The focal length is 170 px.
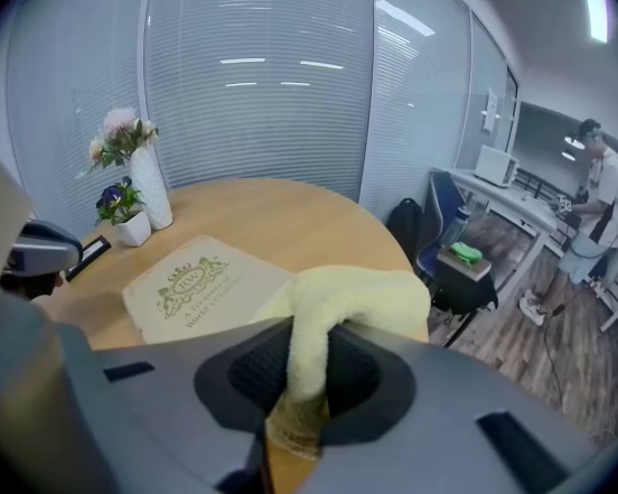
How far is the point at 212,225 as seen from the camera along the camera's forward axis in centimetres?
37.0

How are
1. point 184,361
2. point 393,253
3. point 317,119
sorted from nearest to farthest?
point 184,361
point 393,253
point 317,119

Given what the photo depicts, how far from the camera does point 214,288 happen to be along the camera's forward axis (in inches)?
6.99

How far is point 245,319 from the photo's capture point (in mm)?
151

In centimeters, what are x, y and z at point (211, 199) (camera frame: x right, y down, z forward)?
(-32.3, -15.0, 49.9)

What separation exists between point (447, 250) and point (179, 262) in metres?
0.95

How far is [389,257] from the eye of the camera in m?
0.29

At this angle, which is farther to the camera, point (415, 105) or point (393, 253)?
point (415, 105)

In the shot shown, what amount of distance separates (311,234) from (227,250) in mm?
170

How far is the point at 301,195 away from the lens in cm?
52.0

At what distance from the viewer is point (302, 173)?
84.4cm

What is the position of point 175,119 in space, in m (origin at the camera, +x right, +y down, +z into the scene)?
(-0.570, -0.523, 0.487)

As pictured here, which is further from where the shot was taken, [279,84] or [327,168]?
[327,168]

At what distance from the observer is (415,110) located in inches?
31.38

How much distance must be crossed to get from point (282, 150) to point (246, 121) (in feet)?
0.70

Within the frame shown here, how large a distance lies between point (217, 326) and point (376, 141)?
112.1 centimetres

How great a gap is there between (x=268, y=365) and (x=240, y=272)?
0.14 meters

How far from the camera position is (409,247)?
111.0cm

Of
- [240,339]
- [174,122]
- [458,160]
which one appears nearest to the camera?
[240,339]

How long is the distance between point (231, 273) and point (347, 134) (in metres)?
0.92

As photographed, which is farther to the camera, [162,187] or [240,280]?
[162,187]

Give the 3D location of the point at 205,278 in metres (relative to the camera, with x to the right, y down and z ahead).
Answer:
(-0.126, 0.040, 0.188)

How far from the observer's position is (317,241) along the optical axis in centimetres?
32.6
